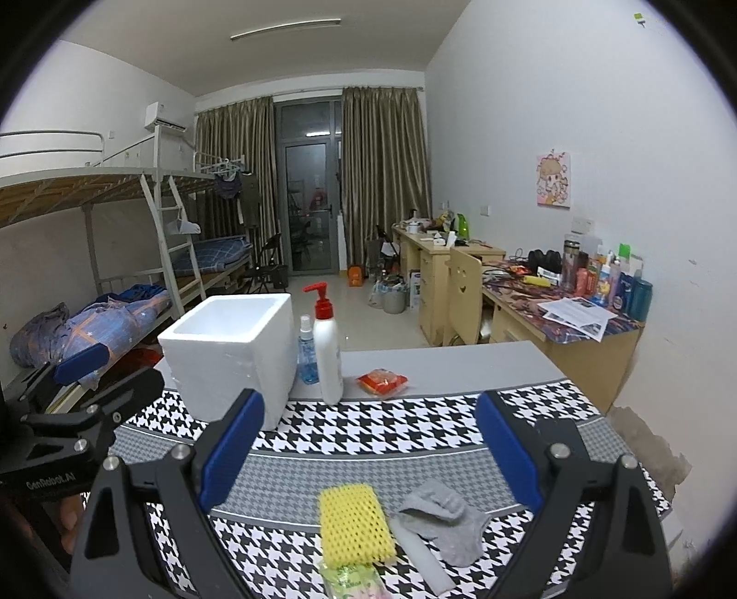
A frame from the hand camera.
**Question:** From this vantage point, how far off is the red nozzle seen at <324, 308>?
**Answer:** 41.3 centimeters

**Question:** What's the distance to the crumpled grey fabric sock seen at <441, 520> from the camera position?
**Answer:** 24.1 centimeters

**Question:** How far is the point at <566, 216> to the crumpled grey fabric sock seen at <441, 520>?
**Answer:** 148.5 centimeters

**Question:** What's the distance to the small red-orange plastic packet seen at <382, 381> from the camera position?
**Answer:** 47.5 centimeters

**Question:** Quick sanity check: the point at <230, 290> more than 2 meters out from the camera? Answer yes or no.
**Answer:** yes

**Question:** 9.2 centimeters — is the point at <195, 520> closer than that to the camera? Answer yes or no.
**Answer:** yes

